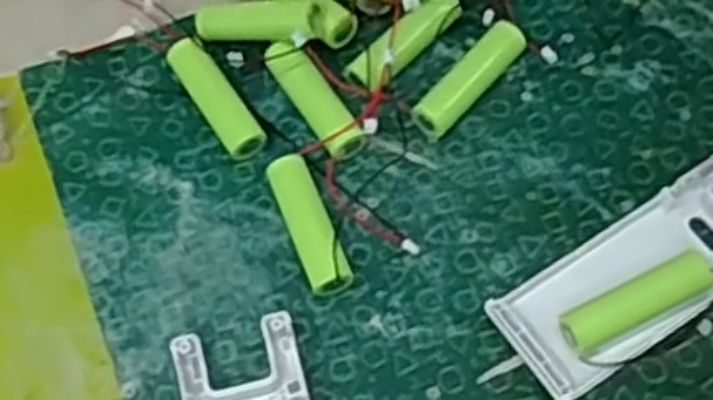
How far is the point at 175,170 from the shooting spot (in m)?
0.356

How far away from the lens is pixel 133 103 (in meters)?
0.367

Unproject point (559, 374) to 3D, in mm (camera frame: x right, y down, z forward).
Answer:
(62, 53, 309)

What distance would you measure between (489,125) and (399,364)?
0.311 feet

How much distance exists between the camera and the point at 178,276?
0.338 metres

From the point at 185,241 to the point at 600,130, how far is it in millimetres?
151

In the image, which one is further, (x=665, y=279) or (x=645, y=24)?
(x=645, y=24)

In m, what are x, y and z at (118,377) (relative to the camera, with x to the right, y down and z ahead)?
(-0.077, 0.058, 0.322)

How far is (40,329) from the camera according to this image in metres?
0.329

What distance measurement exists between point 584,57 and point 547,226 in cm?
7.1

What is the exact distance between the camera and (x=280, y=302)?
333 mm

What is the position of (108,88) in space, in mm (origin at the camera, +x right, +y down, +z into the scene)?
(-92, -41, 369)

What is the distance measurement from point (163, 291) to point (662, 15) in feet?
0.679

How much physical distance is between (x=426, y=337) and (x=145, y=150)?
0.121 meters

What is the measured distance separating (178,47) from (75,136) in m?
0.049

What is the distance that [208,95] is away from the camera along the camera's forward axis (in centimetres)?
35.8

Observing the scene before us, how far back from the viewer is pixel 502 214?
0.347m

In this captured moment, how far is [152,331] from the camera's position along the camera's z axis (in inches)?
12.97

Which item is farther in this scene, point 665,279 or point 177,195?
point 177,195

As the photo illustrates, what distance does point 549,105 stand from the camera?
1.201 feet

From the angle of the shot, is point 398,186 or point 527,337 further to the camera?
point 398,186
